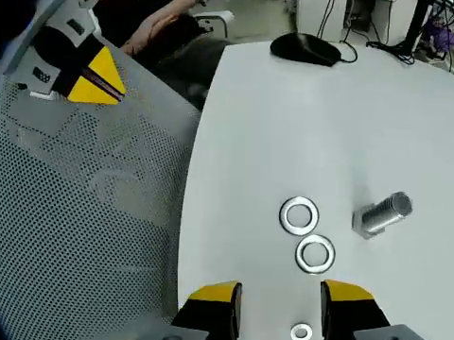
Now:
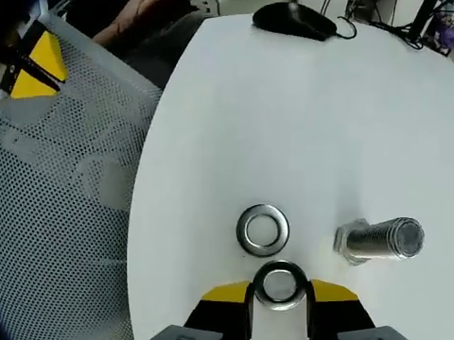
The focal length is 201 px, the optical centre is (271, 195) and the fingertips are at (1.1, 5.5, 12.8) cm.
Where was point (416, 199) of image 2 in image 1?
[422, 187]
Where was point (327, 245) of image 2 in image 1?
[348, 224]
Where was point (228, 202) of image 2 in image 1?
[269, 196]
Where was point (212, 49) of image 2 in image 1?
[239, 75]
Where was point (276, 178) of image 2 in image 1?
[305, 176]
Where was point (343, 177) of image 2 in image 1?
[355, 172]
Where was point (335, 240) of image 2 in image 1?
[353, 220]
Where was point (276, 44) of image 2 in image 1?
[292, 71]
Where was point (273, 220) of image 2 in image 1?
[306, 208]
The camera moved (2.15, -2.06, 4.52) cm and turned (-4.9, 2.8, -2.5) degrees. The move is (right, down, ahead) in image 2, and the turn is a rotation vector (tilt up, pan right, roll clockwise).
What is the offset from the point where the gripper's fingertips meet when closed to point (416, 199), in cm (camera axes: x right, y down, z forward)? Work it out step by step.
Match in image 1: (422, 187)
Lens distortion: large, but it has little effect on this depth
Without the rotation = (422, 187) rotated by (4.9, -2.8, 2.5) degrees = (409, 176)
Disparity in y = 176 - 199 = -23 px
Pixels from centre = 176 - 195 = -19 px
Depth = (focal length · move down - pixels from centre · move ahead) / disparity = (201 · (-2.06) - (-19) · 4.52) / (-23) = (-414.06 - (-85.88)) / (-23) = -328.18 / (-23) = 14.3 cm
Right of the camera ≈ 12.7 cm
Down from the camera ≈ 0.4 cm
From the fingertips = (right, down, depth) - fingertips = (12.7, 0.4, 14.3) - (1.1, 5.5, 12.8) = (11.6, -5.1, 1.5) cm
If I closed now, would that point be between the fingertips? no
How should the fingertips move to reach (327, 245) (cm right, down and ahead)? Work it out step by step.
Match in image 1: (348, 224)
Lens distortion: small
Without the rotation = (348, 224) rotated by (4.9, -2.8, 2.5) degrees = (335, 209)
Disparity in y = 209 - 245 = -36 px
Pixels from centre = 209 - 195 = 14 px
Depth = (focal length · move down - pixels from centre · move ahead) / disparity = (201 · (-2.06) - 14 · 4.52) / (-36) = (-414.06 - 63.28) / (-36) = -477.34 / (-36) = 13.3 cm
Right of the camera ≈ 3.9 cm
Down from the camera ≈ 3.4 cm
From the fingertips = (right, down, depth) - fingertips = (3.9, 3.4, 13.3) - (1.1, 5.5, 12.8) = (2.8, -2.1, 0.5) cm
If I closed now, would that point be between the fingertips? no
